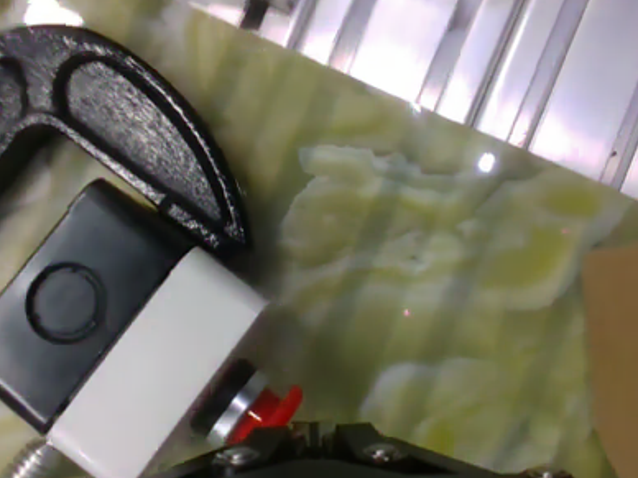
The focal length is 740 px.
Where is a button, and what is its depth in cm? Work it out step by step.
Pixel: (64, 293)
Opposite edges: (65, 265), (65, 342)
Apparent size = 342 - 265 = 77 px
Actual size ~ 2.3 cm
Distance from the camera = focal length * actual size / apparent size = 740 * 2.3 / 77 = 22.1 cm
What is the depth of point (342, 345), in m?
0.292
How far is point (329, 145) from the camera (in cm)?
29.8
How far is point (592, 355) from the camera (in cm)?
28.7
